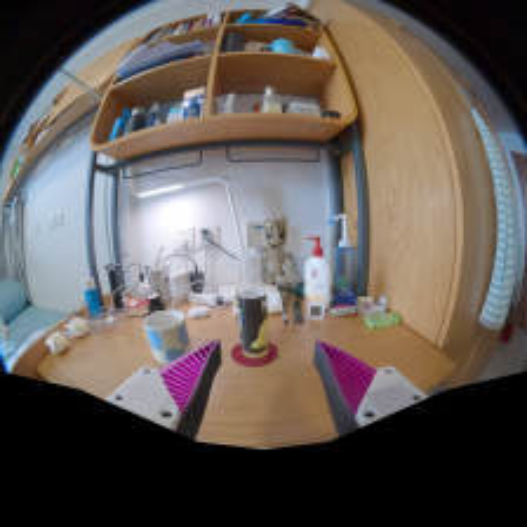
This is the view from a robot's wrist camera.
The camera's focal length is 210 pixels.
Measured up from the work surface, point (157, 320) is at seven centimetres.
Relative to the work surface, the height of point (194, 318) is zero centimetres.
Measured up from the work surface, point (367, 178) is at thirty-seven centimetres.
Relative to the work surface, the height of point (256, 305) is eleven centimetres.
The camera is twenty-four centimetres above the work surface.
